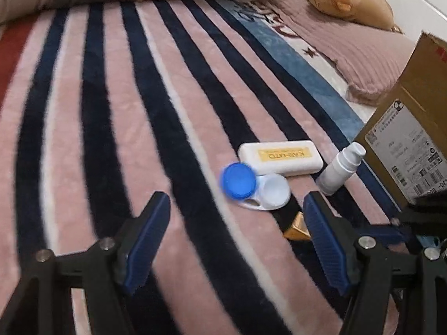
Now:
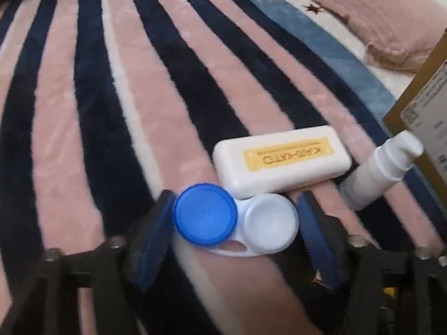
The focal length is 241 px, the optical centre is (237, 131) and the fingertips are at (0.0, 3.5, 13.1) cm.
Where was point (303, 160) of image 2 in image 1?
[293, 159]
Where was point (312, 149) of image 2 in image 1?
[298, 153]
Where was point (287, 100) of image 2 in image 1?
[284, 123]
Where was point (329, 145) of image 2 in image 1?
[309, 152]
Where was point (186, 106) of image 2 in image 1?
[220, 121]
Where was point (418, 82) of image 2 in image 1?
[378, 114]
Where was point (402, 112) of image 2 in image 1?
[366, 136]
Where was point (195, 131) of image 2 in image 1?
[227, 137]
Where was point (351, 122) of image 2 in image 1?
[327, 141]
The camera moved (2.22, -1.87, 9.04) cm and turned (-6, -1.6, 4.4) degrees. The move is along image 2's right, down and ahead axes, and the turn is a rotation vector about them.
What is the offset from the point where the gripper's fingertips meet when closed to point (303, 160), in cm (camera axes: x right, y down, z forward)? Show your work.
Match in image 1: (293, 159)
Lens distortion: small
With the camera's turn undone = (293, 159) rotated by (6, 1.6, -4.4) degrees = (301, 129)
Shift in y = 129 - 160 = -31 px
Pixels from centre = 129 - 131 = -2 px
Depth = (focal length × move down - pixels from centre × move ahead) / shift = (241 × (-1.87) - (-2) × 9.04) / (-31) = (-450.67 - (-18.08)) / (-31) = -432.59 / (-31) = 14.0 cm
Right of the camera ≈ 4.0 cm
Down from the camera ≈ 1.7 cm
Offset = (right, down, depth) - fingertips = (4.0, 1.7, 14.0) - (0.0, 3.5, 13.1) = (4.0, -1.8, 0.9) cm
Is that point where the fingertips would close? maybe
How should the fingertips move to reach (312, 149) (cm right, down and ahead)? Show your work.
Match in image 1: (298, 153)
Lens distortion: small
With the camera's turn undone = (298, 153) rotated by (6, 1.6, -4.4) degrees = (306, 123)
Shift in y = 123 - 149 = -26 px
Pixels from centre = 123 - 131 = -8 px
Depth = (focal length × move down - pixels from centre × move ahead) / shift = (241 × (-1.87) - (-8) × 9.04) / (-26) = (-450.67 - (-72.32)) / (-26) = -378.35 / (-26) = 14.6 cm
Right of the camera ≈ 4.7 cm
Down from the camera ≈ 1.1 cm
Offset = (right, down, depth) - fingertips = (4.7, 1.1, 14.6) - (0.0, 3.5, 13.1) = (4.7, -2.4, 1.5) cm
Is that point where the fingertips would close? no
